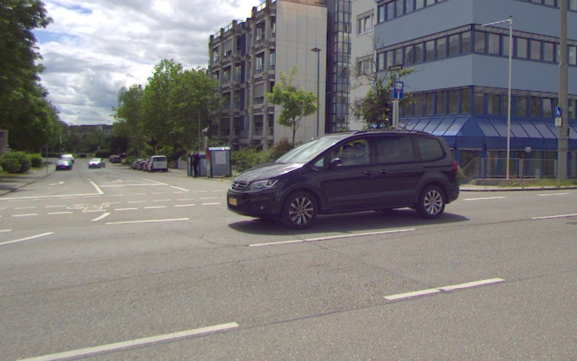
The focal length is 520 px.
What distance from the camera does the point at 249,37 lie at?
6256 centimetres

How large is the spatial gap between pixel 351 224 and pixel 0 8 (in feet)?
69.4

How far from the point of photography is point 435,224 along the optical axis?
9176 mm

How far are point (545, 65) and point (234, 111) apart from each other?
44585 mm

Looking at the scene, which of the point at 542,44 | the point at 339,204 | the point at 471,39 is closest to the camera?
the point at 339,204

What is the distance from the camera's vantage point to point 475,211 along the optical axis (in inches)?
420

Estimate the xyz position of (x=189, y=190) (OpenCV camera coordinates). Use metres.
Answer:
(-3.19, 0.29, 17.49)

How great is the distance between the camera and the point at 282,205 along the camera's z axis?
30.5 feet

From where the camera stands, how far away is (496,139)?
29.9m

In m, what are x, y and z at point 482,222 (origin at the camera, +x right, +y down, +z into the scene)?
(3.53, 0.74, 9.22)

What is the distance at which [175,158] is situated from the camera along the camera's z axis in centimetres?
7059

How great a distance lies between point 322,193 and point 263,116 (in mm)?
50159

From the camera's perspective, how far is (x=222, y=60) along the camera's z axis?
75817mm

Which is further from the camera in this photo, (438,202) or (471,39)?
(471,39)

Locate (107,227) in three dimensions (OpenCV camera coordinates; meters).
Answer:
(-3.04, 0.74, 9.34)

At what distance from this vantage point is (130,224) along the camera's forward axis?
9.44 metres

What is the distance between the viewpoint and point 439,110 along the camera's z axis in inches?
1311

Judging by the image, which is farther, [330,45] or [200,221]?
[330,45]

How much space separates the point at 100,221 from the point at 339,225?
14.6 ft

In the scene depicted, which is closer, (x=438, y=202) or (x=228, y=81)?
(x=438, y=202)

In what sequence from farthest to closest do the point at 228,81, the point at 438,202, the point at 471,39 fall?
the point at 228,81
the point at 471,39
the point at 438,202

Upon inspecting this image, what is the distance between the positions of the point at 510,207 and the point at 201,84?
62062 millimetres

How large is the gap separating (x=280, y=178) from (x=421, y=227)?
2.64 metres
